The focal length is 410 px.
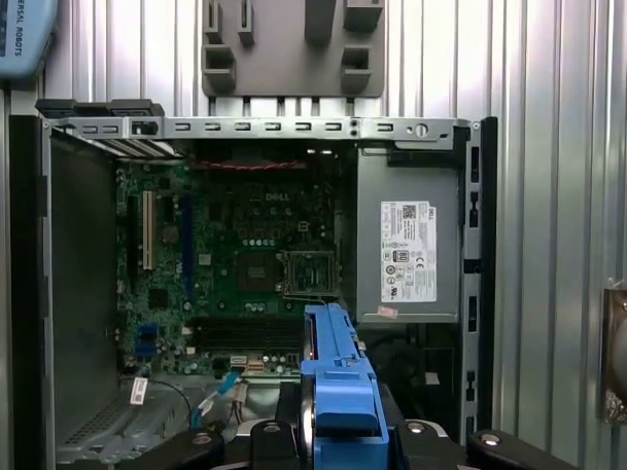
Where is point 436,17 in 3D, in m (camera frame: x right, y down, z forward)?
(0.142, -0.251, 0.474)

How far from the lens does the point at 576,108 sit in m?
0.476

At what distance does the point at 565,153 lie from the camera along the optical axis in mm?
476

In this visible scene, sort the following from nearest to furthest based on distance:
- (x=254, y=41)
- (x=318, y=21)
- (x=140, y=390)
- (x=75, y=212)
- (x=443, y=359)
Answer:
(x=443, y=359), (x=75, y=212), (x=140, y=390), (x=318, y=21), (x=254, y=41)

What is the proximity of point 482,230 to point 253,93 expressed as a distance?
297 mm

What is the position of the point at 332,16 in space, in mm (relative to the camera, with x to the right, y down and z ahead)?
(19, -223, 417)

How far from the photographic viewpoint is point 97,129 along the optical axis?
295 mm

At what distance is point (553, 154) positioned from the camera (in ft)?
1.561

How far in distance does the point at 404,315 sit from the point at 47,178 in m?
0.289

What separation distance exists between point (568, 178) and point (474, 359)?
294mm

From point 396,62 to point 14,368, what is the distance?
0.472 m

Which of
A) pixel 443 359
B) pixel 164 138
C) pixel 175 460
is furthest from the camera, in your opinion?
pixel 443 359

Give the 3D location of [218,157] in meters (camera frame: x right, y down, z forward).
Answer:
(-0.073, -0.059, 0.312)

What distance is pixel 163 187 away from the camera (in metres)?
0.449

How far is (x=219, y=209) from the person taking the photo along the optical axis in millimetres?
451

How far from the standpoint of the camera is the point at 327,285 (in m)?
0.449

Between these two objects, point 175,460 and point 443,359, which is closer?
point 175,460

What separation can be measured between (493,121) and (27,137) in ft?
1.126

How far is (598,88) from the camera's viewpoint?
477 mm

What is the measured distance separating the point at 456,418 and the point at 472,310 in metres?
0.087

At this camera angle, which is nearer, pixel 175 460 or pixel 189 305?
pixel 175 460

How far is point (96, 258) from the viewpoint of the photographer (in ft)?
1.321

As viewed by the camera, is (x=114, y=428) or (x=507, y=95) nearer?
(x=114, y=428)
